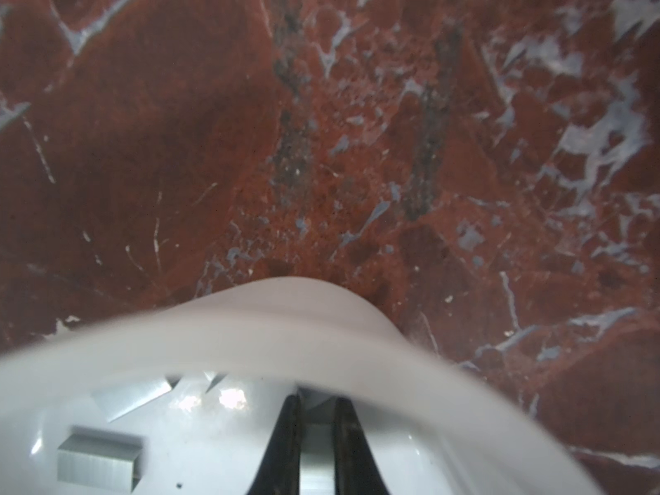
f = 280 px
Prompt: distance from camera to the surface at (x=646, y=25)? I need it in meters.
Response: Estimated at 0.086 m.

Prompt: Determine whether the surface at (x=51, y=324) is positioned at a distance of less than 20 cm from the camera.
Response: yep

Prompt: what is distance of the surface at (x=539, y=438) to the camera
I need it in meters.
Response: 0.104 m or so.

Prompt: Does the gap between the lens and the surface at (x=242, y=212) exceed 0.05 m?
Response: yep

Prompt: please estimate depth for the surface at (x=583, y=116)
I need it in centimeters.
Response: The depth is 8.9 cm.

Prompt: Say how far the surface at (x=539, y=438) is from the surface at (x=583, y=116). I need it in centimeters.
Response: Roughly 10.2 cm in a straight line.

